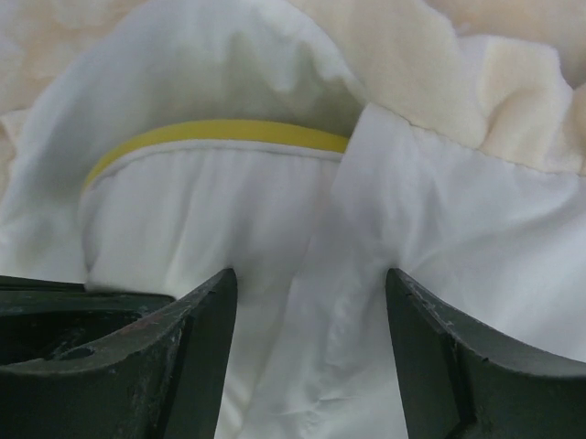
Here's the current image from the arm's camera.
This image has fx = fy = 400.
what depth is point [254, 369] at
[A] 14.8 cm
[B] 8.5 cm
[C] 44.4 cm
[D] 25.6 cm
A
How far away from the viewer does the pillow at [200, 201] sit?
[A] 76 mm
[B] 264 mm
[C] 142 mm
C
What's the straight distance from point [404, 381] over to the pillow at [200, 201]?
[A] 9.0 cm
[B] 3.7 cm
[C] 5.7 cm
A
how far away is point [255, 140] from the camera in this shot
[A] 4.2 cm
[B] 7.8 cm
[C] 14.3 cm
C
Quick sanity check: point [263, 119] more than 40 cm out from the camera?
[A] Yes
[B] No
B
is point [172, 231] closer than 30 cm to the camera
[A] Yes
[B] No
A
